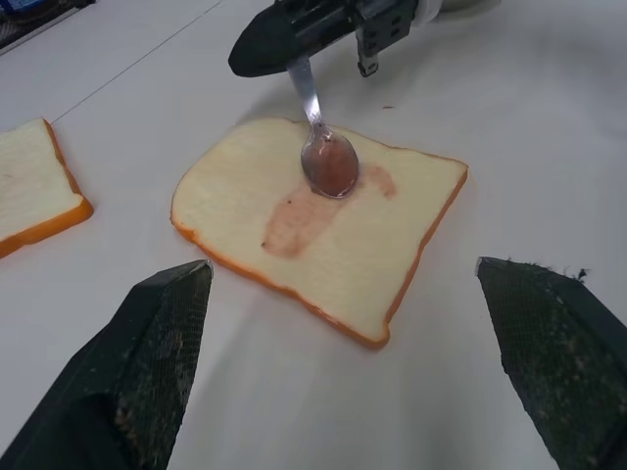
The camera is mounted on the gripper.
pixel <404, 149> depth estimate = 211mm
camera depth of pixel <484, 127> = 230mm
est. distance pixel <404, 149> to pixel <35, 201> = 210mm
camera-to-pixel <284, 295> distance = 177mm
